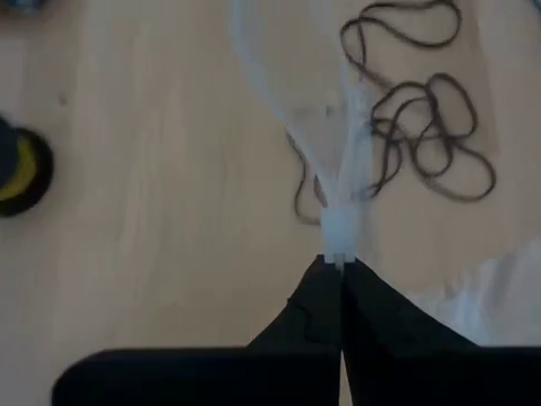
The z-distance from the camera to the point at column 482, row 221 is 222 millimetres.
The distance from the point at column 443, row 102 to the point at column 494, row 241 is 100 millimetres.
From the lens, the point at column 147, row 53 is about 284 millimetres away.
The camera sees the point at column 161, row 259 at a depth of 249 millimetres.
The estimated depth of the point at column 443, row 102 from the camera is 242 millimetres.
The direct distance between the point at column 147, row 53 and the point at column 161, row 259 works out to 156 millimetres.
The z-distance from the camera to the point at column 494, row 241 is 218 millimetres.
